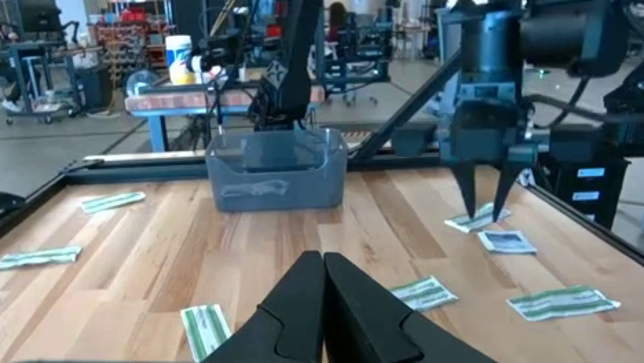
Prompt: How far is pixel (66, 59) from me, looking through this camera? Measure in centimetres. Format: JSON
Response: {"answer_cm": 411}

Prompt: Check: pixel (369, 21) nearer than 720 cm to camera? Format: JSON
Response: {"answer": true}

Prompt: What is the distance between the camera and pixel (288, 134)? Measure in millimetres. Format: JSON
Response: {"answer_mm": 725}

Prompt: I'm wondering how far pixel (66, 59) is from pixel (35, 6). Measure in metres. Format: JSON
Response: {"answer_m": 0.55}

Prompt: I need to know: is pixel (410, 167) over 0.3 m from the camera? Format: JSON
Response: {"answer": true}

